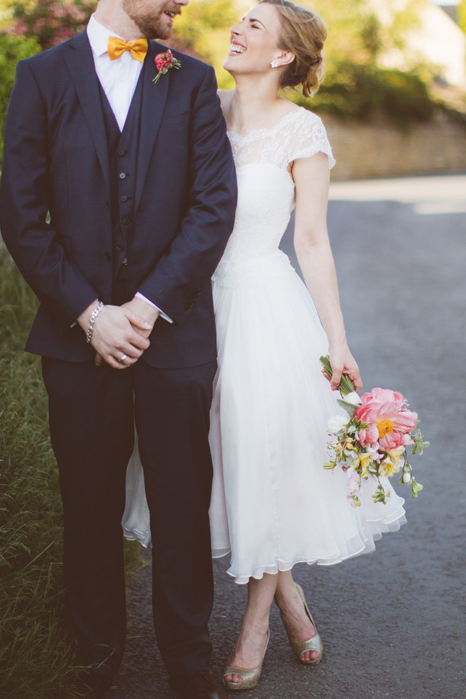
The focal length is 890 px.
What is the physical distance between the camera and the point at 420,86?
117 ft

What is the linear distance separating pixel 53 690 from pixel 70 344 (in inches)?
44.0

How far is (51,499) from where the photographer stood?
4006 mm

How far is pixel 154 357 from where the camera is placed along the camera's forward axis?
9.60ft

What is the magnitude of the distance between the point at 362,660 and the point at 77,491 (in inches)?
49.9

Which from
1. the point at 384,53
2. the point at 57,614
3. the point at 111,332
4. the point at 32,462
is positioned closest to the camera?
the point at 111,332

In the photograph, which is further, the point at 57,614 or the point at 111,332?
the point at 57,614

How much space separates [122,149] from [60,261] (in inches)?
16.2

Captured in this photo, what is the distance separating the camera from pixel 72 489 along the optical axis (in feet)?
10.1

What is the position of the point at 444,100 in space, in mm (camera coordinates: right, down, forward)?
(9292, -10944, 37947)

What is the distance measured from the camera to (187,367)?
2.95m

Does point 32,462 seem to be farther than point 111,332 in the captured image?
Yes

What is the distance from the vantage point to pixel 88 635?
10.5ft

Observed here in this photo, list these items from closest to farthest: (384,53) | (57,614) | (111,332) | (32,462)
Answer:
(111,332) < (57,614) < (32,462) < (384,53)

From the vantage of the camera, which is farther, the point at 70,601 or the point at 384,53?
the point at 384,53

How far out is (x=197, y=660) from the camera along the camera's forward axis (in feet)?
10.3

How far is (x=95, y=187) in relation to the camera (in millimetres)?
2830

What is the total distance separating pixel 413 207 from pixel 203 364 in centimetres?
1869

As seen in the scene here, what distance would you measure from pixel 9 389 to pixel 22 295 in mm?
1545

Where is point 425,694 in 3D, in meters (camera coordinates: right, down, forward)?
(0.68, 1.20, 3.17)

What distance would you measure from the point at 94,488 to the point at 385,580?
162 centimetres

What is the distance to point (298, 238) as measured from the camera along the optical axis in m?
3.18

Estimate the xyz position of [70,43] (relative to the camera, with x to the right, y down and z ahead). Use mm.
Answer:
(-535, -1007, 2881)
